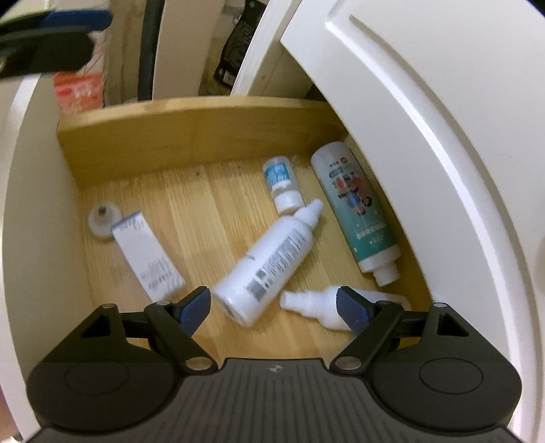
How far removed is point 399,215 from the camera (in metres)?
0.116

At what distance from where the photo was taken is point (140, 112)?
15.0 cm

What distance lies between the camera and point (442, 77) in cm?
7.6

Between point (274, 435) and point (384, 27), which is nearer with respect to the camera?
point (274, 435)

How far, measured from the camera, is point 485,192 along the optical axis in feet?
0.247

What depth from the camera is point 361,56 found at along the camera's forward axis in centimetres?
10.8

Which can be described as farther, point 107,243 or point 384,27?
point 107,243

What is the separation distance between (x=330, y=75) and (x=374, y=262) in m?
0.177

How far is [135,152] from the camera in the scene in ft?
0.595

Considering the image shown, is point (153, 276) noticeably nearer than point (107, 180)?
Yes

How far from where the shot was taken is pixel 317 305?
20.2cm

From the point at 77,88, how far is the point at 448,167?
1.940 feet

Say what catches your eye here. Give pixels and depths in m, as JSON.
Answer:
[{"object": "large white spray bottle", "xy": [269, 262], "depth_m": 0.195}, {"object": "small blue-labelled bottle", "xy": [281, 180], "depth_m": 0.238}, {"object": "small white spray bottle", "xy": [314, 305], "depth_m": 0.203}, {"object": "teal-labelled bottle", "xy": [357, 211], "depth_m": 0.241}, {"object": "white box", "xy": [146, 252], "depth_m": 0.166}]

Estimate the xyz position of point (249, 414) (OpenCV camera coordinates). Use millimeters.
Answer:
(-4, 35, 38)

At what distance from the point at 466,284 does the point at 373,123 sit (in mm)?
92

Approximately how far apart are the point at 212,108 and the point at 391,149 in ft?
0.449

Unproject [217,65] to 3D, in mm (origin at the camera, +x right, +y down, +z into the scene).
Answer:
(-118, -350, 444)

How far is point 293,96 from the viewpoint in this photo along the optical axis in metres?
0.224
